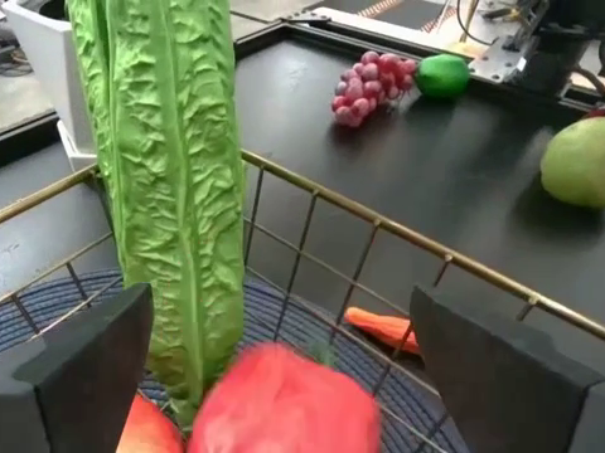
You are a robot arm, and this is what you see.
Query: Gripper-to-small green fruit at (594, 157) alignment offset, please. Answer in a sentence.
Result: To aim the arm at the small green fruit at (594, 157), jog it 26.2 cm right and 0.1 cm up.
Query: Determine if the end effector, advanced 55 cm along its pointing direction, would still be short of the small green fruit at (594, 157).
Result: no
